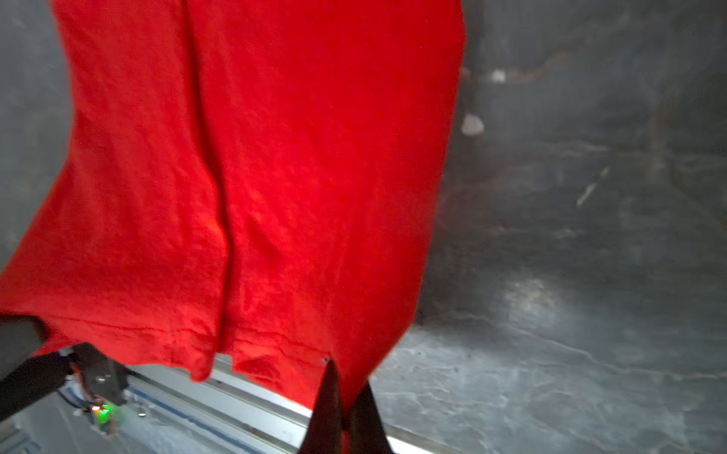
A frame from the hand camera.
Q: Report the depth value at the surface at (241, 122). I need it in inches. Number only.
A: 5.1
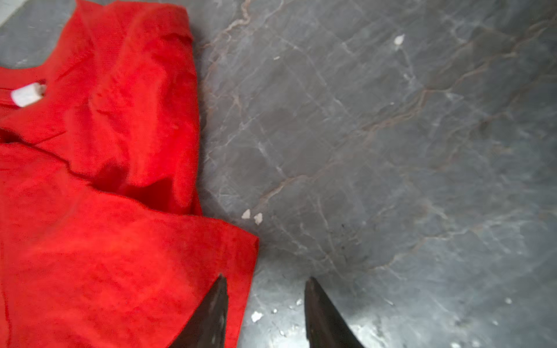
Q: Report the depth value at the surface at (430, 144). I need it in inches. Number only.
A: 3.5
